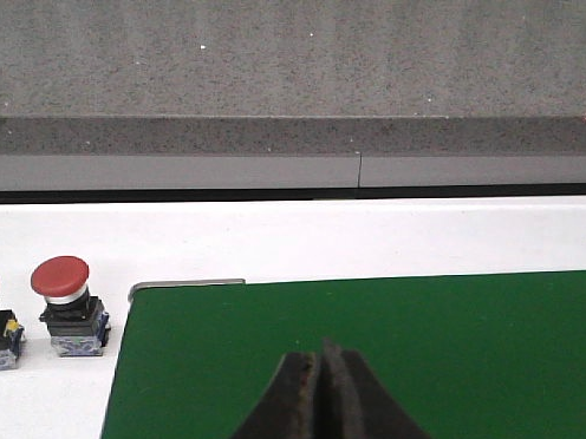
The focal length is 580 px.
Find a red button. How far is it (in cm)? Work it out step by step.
Location: (60, 276)
Edge pixels: (31, 276), (86, 276)
Size in the image = 86 − 31 = 55 px
Real size ≈ 3.7 cm
Distance = focal length × real size / size in the image = 580 × 3.7 / 55 = 39.0 cm
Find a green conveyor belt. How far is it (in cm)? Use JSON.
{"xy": [525, 371], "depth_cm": 35.7}
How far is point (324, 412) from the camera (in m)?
0.112
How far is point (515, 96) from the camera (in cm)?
56.6
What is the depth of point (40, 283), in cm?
40.0
